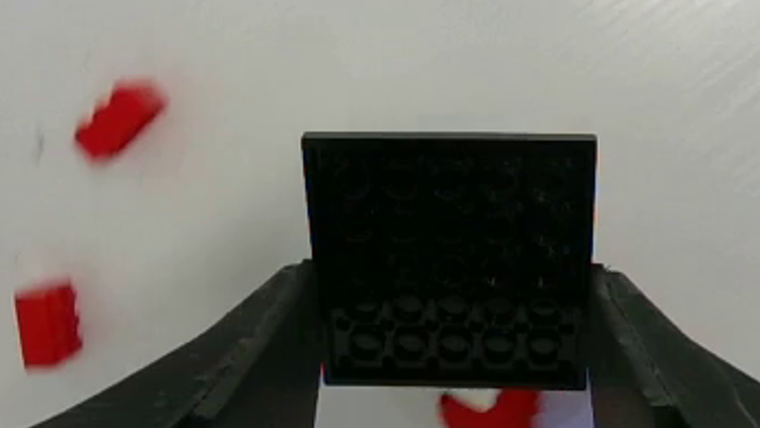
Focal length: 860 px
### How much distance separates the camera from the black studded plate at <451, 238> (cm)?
14.4 cm

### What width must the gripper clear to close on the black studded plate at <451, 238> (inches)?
1.8 in

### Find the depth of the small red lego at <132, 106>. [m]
0.246 m

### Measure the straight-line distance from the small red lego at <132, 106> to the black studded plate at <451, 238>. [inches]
5.7 in

